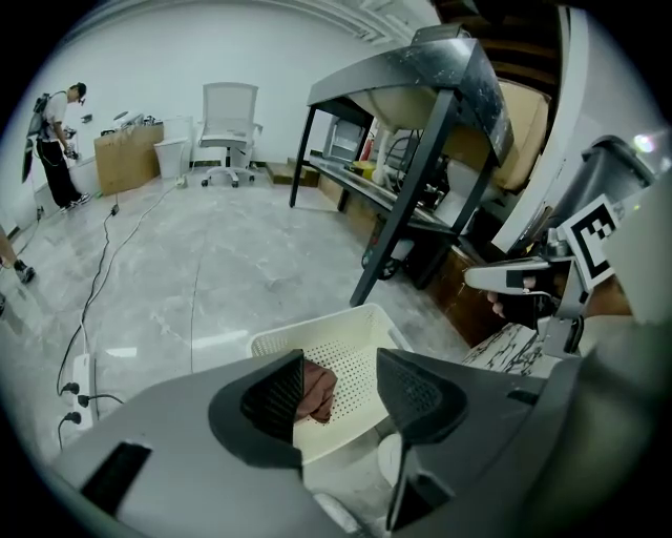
### Is the point at [284, 182] in front of the point at [428, 352], as seen from the camera?
A: Yes
B: No
B

### Given the point at [476, 334] and the point at [342, 213], return the one closer to the camera.
A: the point at [342, 213]
B: the point at [476, 334]
B

### Please give distance of the point at [342, 213] from the point at [308, 307].
A: 3098 millimeters
B: 5390 millimeters
C: 1023 millimeters
D: 1780 millimeters
C

### Range to the point at [453, 151]?
A: 949 millimeters
B: 599 millimeters
C: 238 millimeters
D: 378 millimeters
B

### Estimate the real-world distance between the point at [229, 270] and the point at [428, 352].
A: 421 millimeters
B: 866 millimeters
B

